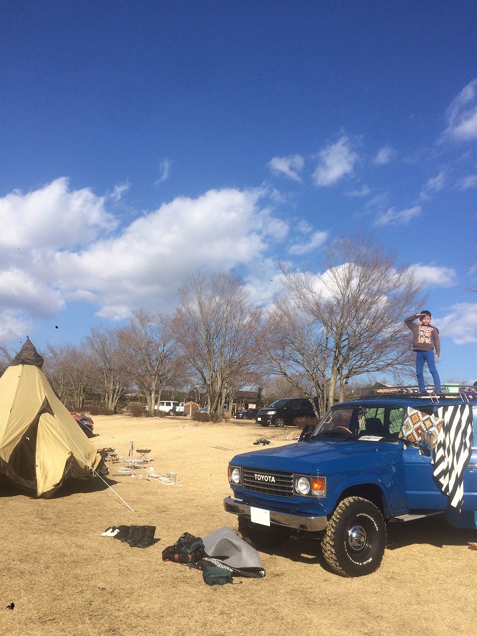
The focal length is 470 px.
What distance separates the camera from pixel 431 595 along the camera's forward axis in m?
4.50

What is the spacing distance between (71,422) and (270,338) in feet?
36.2

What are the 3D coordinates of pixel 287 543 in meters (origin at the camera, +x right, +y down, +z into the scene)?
(0.64, 2.96, 6.21)

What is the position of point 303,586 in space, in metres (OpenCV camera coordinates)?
(0.63, 2.61, 4.61)

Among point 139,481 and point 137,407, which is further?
point 137,407

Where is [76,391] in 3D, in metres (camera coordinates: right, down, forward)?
(-18.23, 8.26, 53.16)

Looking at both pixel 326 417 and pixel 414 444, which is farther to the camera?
pixel 326 417

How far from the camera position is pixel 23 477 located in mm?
8906

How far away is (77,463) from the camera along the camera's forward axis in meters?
9.09

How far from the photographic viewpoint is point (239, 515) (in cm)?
575

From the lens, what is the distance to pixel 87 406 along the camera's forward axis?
4566 cm

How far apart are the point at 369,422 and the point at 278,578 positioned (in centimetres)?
231

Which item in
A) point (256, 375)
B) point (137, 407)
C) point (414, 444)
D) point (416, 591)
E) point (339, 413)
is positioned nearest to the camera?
point (416, 591)

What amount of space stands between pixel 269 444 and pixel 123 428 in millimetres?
12846

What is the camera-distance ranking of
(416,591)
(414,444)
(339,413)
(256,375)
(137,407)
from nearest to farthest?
1. (416,591)
2. (414,444)
3. (339,413)
4. (256,375)
5. (137,407)

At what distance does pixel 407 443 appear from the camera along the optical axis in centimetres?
566

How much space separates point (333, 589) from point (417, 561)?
1.53 m

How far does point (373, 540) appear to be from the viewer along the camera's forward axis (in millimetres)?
5035

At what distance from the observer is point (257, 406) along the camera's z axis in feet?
168

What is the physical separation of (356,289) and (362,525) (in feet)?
45.2

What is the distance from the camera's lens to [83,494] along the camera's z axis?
9.34 m

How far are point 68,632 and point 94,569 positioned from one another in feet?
4.99
